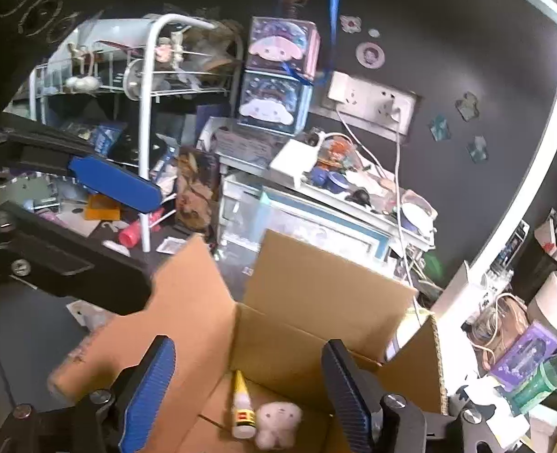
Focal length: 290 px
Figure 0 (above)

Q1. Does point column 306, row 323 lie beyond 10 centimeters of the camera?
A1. yes

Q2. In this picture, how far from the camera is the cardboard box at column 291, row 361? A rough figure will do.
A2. about 24 centimeters

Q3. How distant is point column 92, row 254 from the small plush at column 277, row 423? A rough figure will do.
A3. about 24 centimeters

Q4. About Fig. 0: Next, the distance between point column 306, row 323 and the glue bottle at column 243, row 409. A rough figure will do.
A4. about 10 centimeters

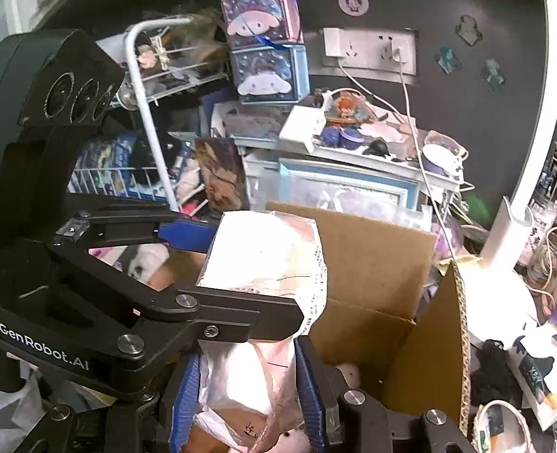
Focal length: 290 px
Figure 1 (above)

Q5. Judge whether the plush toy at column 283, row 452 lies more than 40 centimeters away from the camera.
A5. no

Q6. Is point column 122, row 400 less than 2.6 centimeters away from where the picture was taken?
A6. no

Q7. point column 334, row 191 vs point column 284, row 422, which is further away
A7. point column 334, row 191

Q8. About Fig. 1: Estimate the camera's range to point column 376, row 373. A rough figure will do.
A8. about 24 centimeters

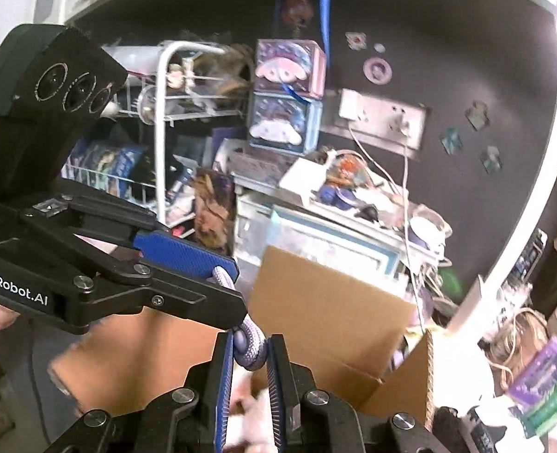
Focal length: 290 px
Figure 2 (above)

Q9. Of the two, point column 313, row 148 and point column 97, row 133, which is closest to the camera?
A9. point column 313, row 148

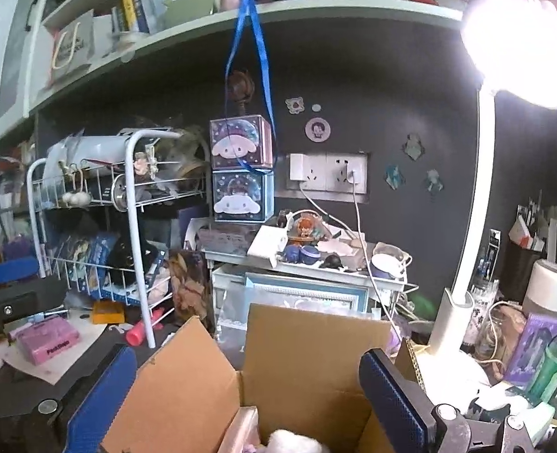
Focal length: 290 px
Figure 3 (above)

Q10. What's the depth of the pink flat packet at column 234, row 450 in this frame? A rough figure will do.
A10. about 18 centimeters

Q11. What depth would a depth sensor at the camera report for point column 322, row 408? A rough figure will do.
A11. about 23 centimeters

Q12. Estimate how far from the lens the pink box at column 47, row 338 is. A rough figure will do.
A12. about 35 centimeters

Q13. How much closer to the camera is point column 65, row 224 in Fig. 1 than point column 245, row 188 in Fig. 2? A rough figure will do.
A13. 37 centimeters

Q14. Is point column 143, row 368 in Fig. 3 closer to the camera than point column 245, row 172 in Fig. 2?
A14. yes

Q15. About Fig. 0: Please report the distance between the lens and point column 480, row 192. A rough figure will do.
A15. about 43 centimeters

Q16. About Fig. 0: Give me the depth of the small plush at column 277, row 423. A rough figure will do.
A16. about 22 centimeters

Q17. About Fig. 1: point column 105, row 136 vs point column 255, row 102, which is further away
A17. point column 105, row 136

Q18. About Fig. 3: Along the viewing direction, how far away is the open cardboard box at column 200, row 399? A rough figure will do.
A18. about 20 centimeters

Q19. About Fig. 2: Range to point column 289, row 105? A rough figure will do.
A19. about 39 centimeters

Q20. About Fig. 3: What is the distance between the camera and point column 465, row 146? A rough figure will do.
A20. about 46 centimeters

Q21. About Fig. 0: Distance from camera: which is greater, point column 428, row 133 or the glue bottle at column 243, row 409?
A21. point column 428, row 133

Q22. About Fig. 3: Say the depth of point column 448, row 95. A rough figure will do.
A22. about 45 centimeters

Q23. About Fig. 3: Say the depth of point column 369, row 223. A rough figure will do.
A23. about 55 centimeters

